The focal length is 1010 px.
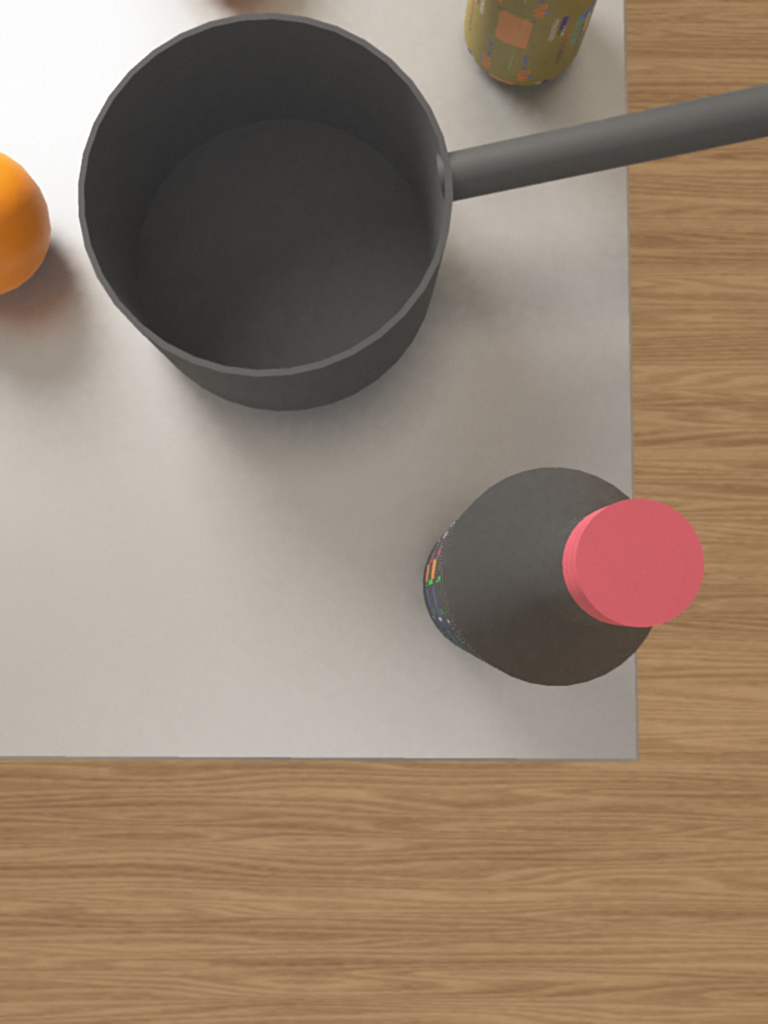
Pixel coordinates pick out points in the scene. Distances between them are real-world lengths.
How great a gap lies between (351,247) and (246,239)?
5.7 centimetres

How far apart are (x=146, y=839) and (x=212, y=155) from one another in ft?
2.654

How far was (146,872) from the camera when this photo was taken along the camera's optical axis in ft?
3.643

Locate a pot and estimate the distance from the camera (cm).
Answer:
(311, 199), 54.9 cm

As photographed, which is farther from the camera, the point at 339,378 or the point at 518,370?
the point at 518,370

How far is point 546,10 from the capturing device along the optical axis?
0.483m

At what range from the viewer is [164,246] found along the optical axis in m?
0.547

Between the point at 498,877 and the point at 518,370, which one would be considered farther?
the point at 498,877

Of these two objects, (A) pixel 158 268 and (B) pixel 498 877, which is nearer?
(A) pixel 158 268

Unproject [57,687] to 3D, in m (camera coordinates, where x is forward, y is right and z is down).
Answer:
(0.529, -0.171, 0.092)

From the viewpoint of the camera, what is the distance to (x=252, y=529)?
53.7 centimetres

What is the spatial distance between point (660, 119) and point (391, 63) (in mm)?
124

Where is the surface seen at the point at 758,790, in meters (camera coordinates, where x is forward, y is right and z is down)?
(1.121, 0.416, 0.310)

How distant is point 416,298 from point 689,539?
0.245m

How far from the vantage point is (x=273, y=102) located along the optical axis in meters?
0.535

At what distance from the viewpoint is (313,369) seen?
44.8 cm

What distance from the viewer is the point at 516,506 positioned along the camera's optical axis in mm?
327

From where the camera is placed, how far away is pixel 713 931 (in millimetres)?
1107
